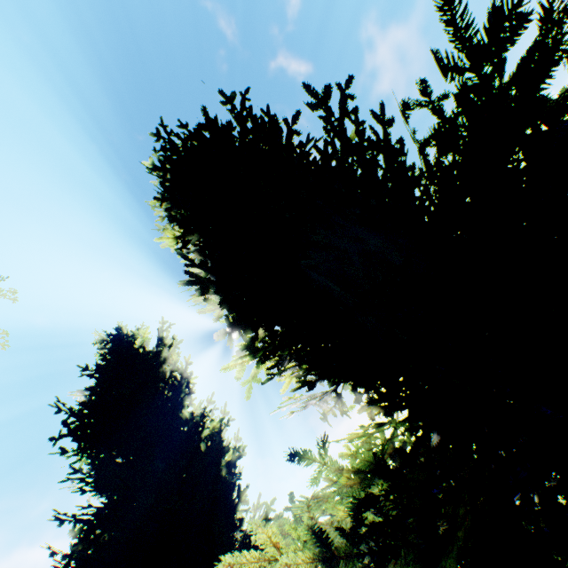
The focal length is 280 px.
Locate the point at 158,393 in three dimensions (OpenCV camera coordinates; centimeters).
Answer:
(-342, 298, 773)

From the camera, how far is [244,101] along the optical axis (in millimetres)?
5863

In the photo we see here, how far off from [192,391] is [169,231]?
17.9ft

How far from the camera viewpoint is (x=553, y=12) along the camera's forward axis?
3.60 ft

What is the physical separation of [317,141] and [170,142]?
403cm

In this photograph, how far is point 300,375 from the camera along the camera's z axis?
3.79 meters

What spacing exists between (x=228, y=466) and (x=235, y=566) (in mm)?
4997

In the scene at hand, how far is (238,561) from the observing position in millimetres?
1712

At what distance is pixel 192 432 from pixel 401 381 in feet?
19.2

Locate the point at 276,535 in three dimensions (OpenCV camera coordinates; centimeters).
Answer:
(-5, 159, 180)

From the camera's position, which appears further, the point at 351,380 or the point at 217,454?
the point at 217,454

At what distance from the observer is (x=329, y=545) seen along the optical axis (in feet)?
4.88

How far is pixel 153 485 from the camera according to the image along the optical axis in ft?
19.4

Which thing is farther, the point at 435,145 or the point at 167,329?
the point at 167,329

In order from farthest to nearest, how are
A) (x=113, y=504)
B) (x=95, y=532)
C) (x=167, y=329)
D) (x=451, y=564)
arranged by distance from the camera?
1. (x=167, y=329)
2. (x=95, y=532)
3. (x=113, y=504)
4. (x=451, y=564)

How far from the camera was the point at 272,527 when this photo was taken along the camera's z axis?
1.83m

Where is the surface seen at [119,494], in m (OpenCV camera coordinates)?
(-3.26, 4.18, 5.63)

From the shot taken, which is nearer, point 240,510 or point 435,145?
point 435,145

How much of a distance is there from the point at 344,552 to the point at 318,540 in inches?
5.6

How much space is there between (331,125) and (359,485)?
381 cm

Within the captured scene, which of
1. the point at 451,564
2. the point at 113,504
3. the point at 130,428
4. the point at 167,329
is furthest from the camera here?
the point at 167,329

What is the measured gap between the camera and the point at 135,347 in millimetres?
8836

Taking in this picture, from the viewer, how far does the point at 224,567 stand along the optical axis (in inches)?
66.7
